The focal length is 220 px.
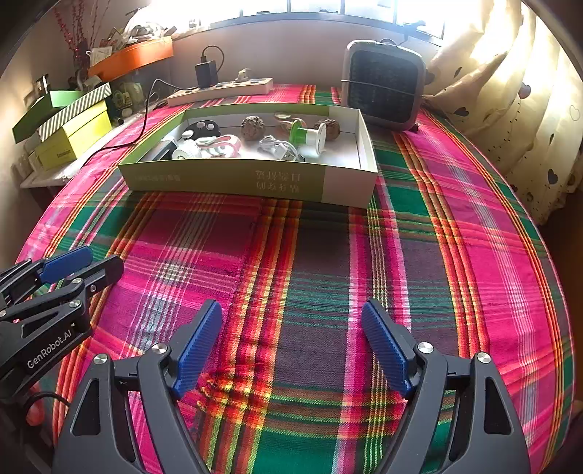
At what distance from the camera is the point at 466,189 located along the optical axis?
19.7 centimetres

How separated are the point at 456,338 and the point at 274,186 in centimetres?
16.7

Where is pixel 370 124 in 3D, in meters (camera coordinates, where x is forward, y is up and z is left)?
(0.283, 0.177, -0.118)

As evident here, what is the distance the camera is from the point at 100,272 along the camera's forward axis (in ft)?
0.358

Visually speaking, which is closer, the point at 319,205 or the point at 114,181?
the point at 319,205

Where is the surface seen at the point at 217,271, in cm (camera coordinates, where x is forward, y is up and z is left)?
(13.7, -1.7, 4.6)

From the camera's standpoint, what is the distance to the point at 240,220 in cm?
16.4

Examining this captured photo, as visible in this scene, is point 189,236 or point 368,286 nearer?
point 368,286

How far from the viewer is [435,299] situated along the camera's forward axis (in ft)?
0.396

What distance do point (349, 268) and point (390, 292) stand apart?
0.031m

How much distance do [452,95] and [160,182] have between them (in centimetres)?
60.2

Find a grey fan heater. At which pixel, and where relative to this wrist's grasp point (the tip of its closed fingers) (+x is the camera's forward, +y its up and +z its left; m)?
[383,88], offset (0.101, 0.248, -0.125)

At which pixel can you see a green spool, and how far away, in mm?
(304, 135), 199 mm

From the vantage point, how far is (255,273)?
13.6cm

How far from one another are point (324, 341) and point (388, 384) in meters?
0.044

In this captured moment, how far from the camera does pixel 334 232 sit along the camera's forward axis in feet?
0.510

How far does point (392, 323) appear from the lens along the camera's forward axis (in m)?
0.086

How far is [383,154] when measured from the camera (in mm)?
229

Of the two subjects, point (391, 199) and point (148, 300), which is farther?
point (391, 199)
